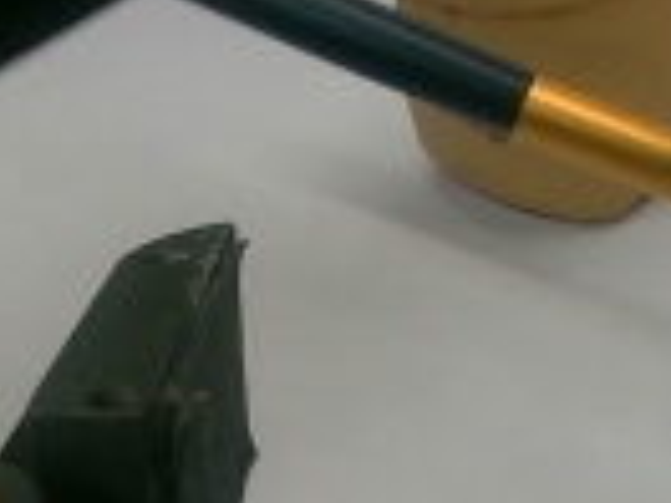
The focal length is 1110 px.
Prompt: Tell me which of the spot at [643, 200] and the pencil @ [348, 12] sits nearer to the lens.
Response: The pencil @ [348, 12], it seems.

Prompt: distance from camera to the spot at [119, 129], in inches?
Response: Roughly 16.1 in.

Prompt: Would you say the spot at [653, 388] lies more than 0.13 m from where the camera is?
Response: yes

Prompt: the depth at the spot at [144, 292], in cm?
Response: Roughly 9.5 cm from the viewpoint.

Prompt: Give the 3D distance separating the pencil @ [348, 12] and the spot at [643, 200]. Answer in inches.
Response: Around 6.6 in, point to point.

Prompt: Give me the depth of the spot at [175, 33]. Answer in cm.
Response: That's 47.2 cm.

